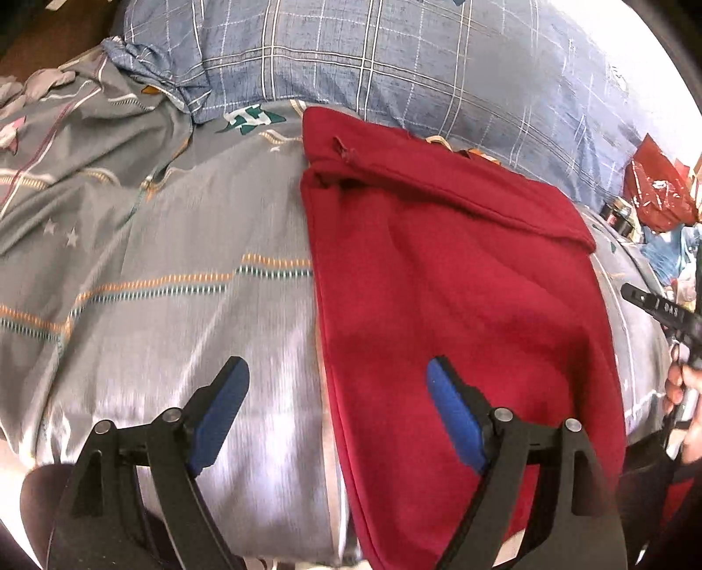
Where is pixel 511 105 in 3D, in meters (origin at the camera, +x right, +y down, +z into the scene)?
(0.313, -0.329, 0.330)

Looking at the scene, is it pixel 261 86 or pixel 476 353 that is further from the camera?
pixel 261 86

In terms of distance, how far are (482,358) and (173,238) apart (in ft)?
0.787

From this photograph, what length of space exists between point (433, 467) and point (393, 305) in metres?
0.101

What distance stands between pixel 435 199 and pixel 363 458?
212 mm

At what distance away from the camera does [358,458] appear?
0.115 meters

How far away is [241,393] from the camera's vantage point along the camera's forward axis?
0.098m

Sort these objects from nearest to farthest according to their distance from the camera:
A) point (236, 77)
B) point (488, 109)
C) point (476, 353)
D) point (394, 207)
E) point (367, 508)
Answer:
point (367, 508), point (476, 353), point (394, 207), point (236, 77), point (488, 109)

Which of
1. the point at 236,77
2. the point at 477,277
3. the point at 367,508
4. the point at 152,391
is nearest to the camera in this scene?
the point at 367,508

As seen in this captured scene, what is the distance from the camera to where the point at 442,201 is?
0.739ft

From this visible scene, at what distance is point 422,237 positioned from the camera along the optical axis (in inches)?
7.86

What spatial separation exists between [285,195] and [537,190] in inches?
13.35

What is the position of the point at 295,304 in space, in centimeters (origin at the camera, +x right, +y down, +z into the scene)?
(-2.7, 1.2, 16.9)

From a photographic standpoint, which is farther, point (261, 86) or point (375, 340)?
point (261, 86)

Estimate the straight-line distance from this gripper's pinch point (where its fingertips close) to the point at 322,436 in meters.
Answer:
0.048

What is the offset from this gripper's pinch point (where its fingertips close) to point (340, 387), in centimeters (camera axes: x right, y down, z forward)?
(0.1, 1.7, 0.1)

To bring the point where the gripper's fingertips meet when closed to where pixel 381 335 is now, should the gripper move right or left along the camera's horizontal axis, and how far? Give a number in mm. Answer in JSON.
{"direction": "right", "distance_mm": 25}

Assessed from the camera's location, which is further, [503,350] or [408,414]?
[503,350]

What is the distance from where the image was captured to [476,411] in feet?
0.234

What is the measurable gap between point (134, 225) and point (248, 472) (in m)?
0.202

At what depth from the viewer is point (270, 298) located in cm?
16.7

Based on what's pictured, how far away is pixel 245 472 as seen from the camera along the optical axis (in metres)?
0.119

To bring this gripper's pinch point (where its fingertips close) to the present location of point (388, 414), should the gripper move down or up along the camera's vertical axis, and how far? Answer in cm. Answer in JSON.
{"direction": "down", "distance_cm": 3.3}

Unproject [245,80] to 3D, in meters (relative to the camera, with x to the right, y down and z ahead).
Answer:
(-0.143, -0.315, 0.303)

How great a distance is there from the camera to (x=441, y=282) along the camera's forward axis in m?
0.180

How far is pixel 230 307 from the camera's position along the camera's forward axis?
15.7 centimetres
